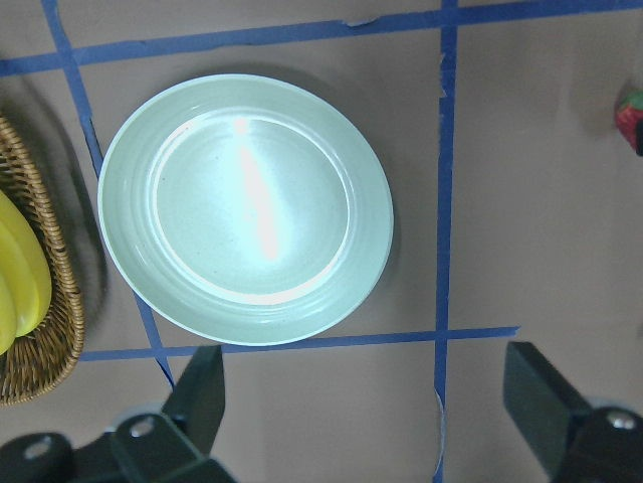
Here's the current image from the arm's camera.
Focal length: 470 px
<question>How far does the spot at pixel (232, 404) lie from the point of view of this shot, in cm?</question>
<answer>42.5 centimeters</answer>
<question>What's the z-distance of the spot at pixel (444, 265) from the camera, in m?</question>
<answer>0.355 meters</answer>
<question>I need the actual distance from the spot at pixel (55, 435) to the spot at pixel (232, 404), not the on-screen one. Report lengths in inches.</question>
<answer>13.6 inches</answer>
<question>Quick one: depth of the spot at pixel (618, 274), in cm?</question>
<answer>35.6 centimeters</answer>
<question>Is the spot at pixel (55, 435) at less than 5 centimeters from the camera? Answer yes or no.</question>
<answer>no</answer>
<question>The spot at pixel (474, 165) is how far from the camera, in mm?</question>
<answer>320 millimeters</answer>
